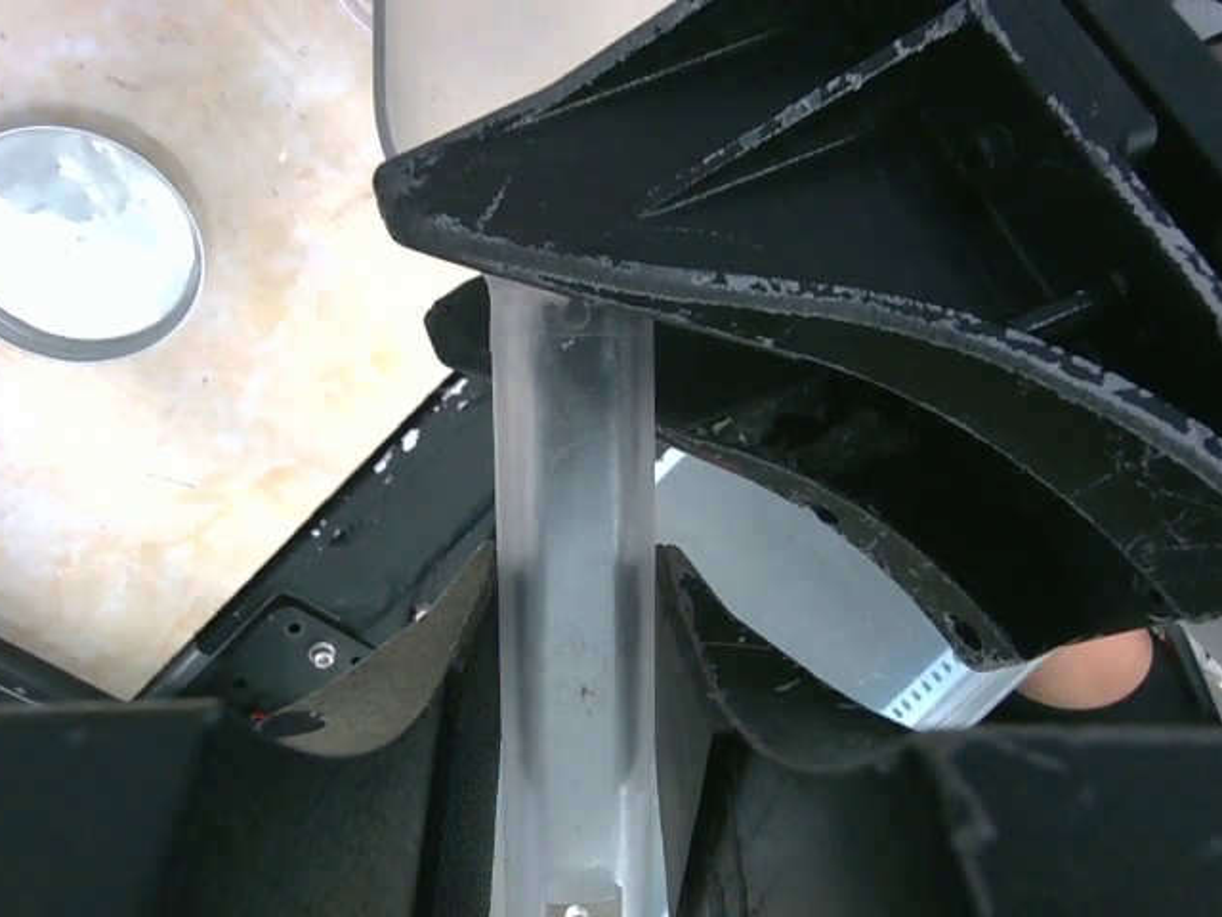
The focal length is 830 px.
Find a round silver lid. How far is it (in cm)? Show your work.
Location: (65, 243)
Edges: (15, 344), (115, 144)
Size in pixels = √((115 - 15)² + (344 - 144)²) = 224 px
Actual size ≈ 8.4 cm
Distance from the camera = focal length × actual size / size in pixels = 830 × 8.4 / 224 = 31.1 cm
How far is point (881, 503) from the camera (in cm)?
14.1
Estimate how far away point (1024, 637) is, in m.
0.134
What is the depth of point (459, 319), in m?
0.153
